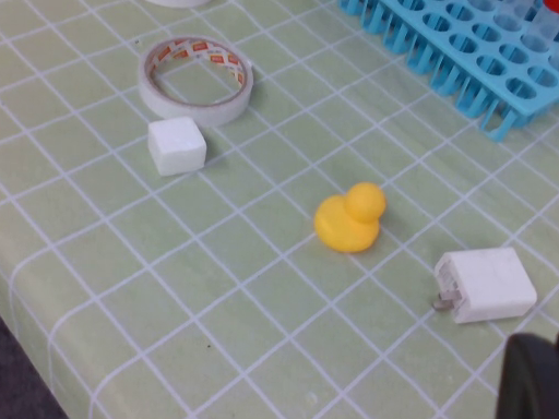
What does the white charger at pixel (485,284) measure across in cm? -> 6.1 centimeters.
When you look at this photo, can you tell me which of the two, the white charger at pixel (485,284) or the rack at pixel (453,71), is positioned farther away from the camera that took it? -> The rack.
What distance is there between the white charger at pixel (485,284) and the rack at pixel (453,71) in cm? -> 22.1 centimeters.
